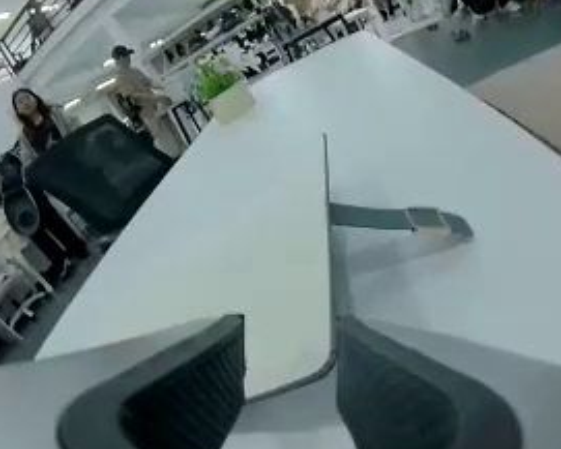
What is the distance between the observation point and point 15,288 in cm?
259.2

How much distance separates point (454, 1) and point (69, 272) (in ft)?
16.88

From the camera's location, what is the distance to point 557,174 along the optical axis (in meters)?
0.17

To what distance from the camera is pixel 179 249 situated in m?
0.39

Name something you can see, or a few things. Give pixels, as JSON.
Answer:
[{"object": "notebook", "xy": [245, 245]}, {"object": "dark strap", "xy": [406, 226]}]

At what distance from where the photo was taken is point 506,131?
0.767 ft

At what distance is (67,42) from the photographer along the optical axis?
405.9 cm

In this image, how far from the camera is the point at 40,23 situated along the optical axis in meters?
4.04

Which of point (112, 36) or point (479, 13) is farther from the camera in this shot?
point (112, 36)

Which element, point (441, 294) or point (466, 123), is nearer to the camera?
point (441, 294)

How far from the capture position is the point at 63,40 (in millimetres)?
4026

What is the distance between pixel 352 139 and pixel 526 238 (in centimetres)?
25.1

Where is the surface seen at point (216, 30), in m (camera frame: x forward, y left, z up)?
(3.969, 0.981, 2.844)

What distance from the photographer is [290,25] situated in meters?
2.63

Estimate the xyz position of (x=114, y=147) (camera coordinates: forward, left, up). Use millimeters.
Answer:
(1091, 641, 276)

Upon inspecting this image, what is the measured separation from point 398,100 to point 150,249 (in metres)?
0.41

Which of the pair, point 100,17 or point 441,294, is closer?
point 441,294

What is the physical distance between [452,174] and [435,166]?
0.02m
